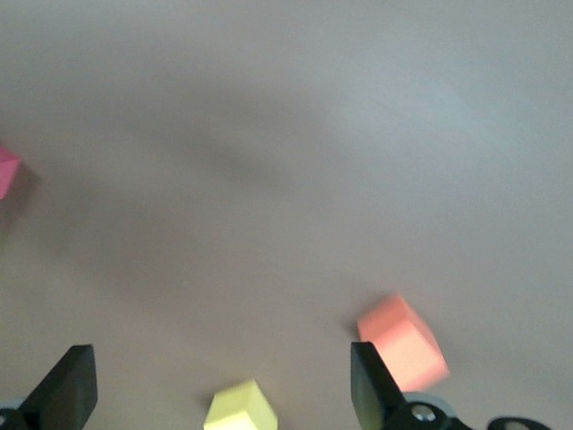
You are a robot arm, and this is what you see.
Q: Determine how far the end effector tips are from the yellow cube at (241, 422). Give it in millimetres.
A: around 384mm
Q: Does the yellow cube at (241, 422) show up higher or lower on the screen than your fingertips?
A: lower
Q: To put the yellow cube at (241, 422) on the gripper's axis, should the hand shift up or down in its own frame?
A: down
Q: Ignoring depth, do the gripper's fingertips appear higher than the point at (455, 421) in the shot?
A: yes
